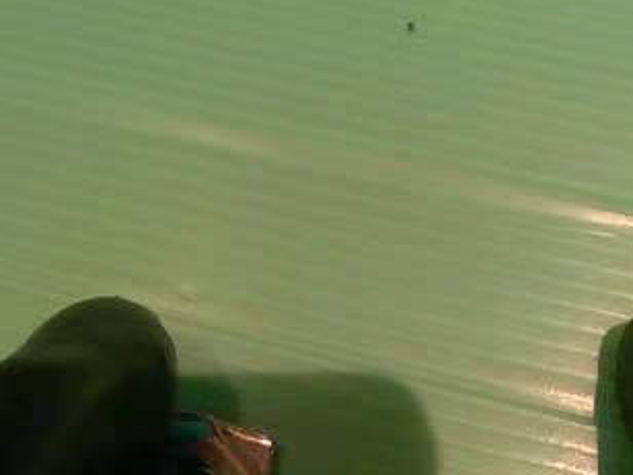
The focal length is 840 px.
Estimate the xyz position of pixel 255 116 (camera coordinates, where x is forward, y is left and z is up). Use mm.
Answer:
(132, 9, 19)

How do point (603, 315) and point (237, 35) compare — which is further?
point (237, 35)

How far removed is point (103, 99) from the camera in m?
0.137

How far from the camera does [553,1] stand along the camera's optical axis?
135mm

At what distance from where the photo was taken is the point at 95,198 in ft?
0.423

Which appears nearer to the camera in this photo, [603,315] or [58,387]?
[58,387]

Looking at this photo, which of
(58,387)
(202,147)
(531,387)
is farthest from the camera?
(202,147)

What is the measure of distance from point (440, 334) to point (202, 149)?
0.047 m

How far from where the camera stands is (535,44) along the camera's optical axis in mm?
132

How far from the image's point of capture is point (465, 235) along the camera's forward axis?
0.120 m

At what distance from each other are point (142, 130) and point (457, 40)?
0.171 ft

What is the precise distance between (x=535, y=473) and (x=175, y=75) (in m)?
0.083

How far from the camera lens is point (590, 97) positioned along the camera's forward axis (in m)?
0.127

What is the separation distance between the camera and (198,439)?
0.083 meters

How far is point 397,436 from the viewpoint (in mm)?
107

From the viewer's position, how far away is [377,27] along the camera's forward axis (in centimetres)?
13.7

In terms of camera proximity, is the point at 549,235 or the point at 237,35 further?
the point at 237,35

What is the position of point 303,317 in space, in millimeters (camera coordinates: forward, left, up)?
(116, 2, -11)

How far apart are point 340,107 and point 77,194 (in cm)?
4.3

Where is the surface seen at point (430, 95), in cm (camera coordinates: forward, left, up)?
(13.0, -1.8, 2.2)

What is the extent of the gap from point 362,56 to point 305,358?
0.051 metres

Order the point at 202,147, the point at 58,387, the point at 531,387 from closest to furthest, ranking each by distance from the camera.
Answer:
the point at 58,387, the point at 531,387, the point at 202,147
